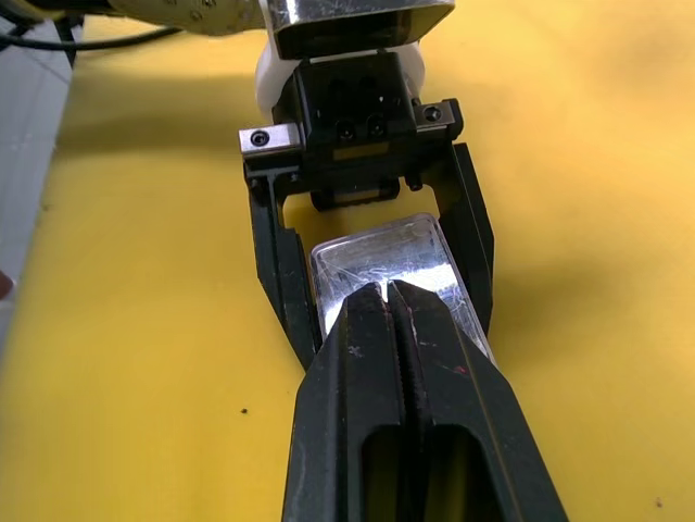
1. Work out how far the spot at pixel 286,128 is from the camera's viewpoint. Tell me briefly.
The camera is 13.6 cm from the spot at pixel 286,128.
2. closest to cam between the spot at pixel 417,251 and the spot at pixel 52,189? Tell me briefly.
That's the spot at pixel 417,251.
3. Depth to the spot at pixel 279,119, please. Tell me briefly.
That's 14.8 cm.
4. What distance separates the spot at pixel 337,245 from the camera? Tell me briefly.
Close to 13.1 cm.
